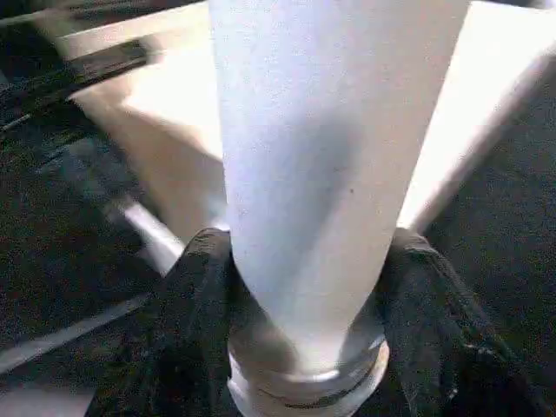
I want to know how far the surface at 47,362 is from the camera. 0.15 meters
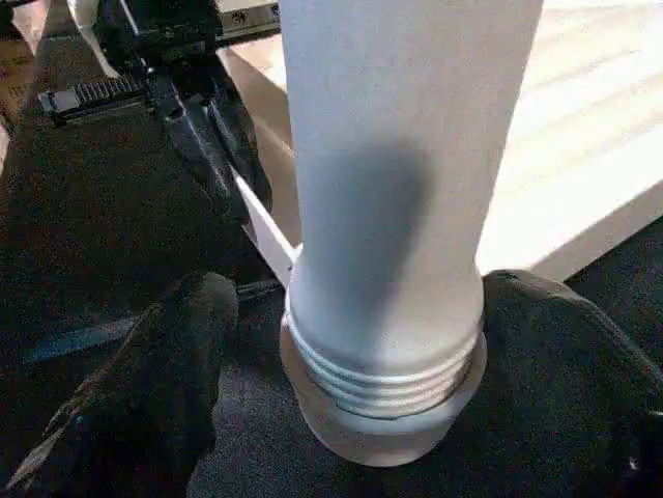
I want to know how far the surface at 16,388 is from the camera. 0.16 meters
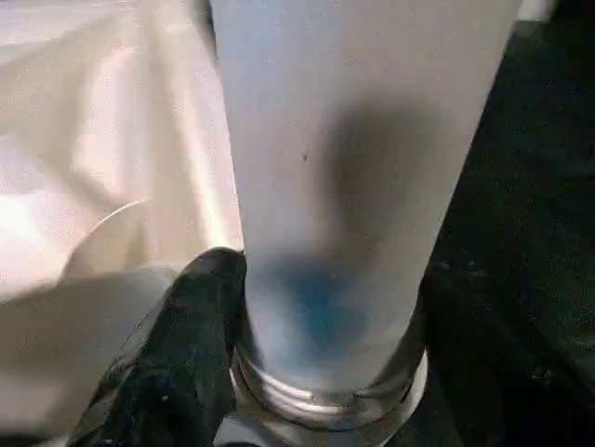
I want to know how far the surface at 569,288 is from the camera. 0.19 meters
